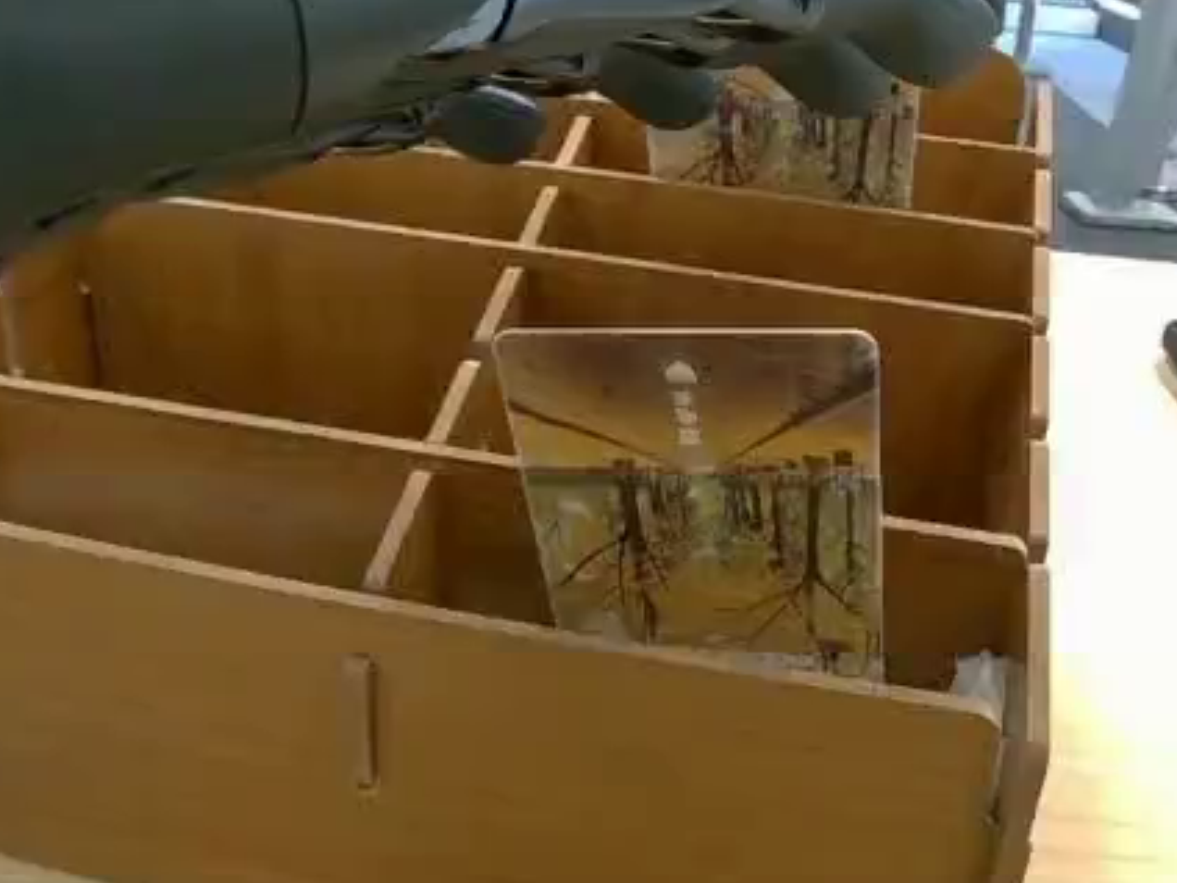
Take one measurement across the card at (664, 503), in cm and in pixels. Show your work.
Physical size ~ 5.1 cm
Edge pixels: (528, 503), (881, 503)
Apparent size = 881 - 528 = 353 px
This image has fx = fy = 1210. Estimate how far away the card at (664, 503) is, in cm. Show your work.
Distance from the camera = focal length * physical size / apparent size = 1210 * 5.1 / 353 = 17.5 cm
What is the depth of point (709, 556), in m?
0.178
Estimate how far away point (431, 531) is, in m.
0.193
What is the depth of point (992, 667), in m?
0.180
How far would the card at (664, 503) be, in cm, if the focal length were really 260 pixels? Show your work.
Distance from the camera = focal length * physical size / apparent size = 260 * 5.1 / 353 = 3.8 cm
